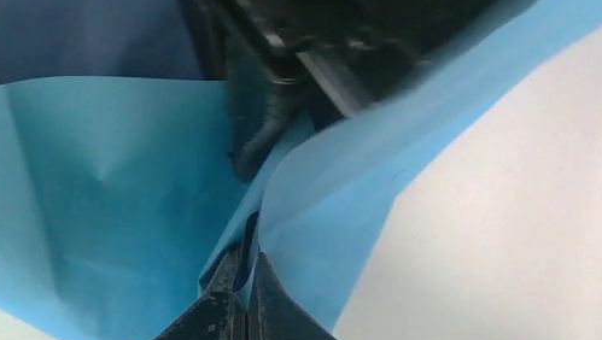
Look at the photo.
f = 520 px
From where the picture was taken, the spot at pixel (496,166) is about 27.1cm away.
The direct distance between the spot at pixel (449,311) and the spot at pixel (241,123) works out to 14.9cm.
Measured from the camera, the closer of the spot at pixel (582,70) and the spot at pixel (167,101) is the spot at pixel (167,101).
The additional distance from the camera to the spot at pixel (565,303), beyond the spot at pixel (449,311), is 4.9cm.
